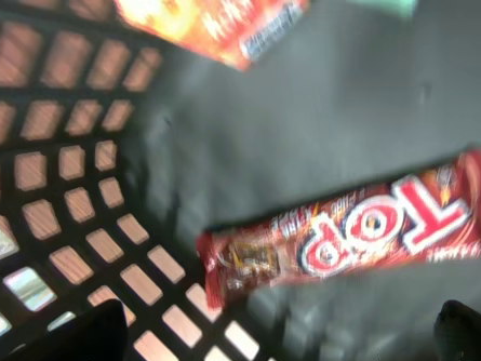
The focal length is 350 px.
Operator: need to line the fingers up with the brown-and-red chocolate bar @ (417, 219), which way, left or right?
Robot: right
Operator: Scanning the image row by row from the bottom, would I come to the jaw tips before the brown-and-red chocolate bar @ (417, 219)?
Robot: yes
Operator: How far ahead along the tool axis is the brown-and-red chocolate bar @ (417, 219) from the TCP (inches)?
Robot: 3.2 inches
